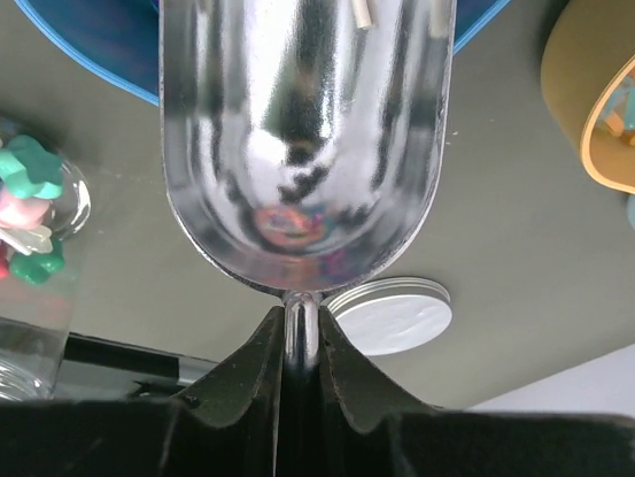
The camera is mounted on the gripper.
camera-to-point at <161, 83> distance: 9.9 centimeters.
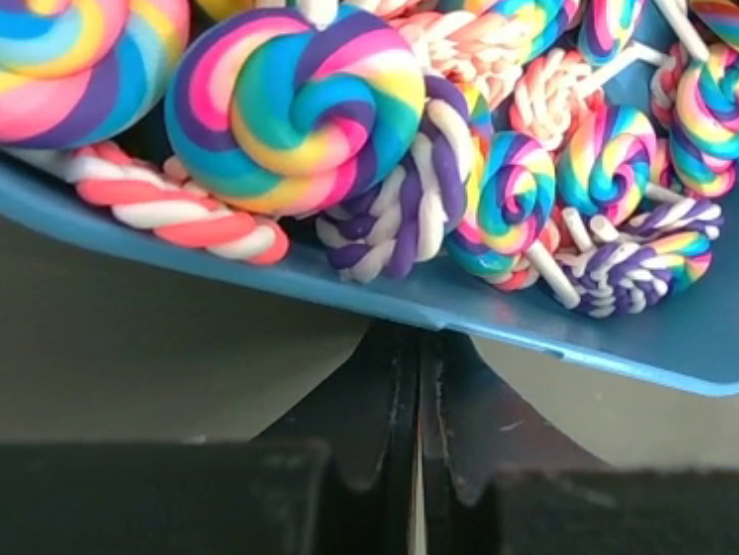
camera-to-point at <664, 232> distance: 15.6 centimeters.
